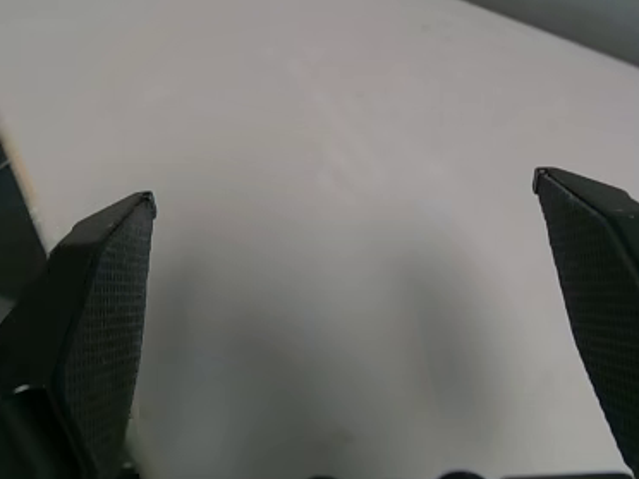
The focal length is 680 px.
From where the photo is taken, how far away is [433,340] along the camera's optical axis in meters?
0.196

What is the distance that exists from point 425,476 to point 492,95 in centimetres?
15.1

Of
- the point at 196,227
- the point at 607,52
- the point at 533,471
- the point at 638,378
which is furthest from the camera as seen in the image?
the point at 607,52

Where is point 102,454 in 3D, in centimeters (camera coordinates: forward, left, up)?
(9.3, 2.9, -2.9)

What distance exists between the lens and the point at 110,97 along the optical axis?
261mm

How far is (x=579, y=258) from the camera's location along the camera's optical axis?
0.113m

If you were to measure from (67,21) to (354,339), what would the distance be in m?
0.200

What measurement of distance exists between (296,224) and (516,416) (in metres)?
0.088

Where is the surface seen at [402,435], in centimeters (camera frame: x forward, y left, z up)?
(17.8, -2.1, -4.9)

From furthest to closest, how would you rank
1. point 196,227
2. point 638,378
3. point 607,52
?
point 607,52, point 196,227, point 638,378

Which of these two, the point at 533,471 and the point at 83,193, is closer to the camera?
the point at 533,471

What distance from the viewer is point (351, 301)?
205mm

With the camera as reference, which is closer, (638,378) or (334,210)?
(638,378)

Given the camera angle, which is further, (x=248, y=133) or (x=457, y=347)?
(x=248, y=133)

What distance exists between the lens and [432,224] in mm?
223

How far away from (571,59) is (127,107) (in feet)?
0.591

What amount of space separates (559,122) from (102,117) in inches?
6.81

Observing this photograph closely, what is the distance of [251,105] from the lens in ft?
0.847

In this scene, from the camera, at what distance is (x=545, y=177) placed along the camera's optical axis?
126mm

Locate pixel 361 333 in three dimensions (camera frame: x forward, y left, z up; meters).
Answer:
(0.197, -0.012, -0.027)

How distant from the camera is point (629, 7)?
0.861 feet

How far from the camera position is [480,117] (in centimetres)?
25.4
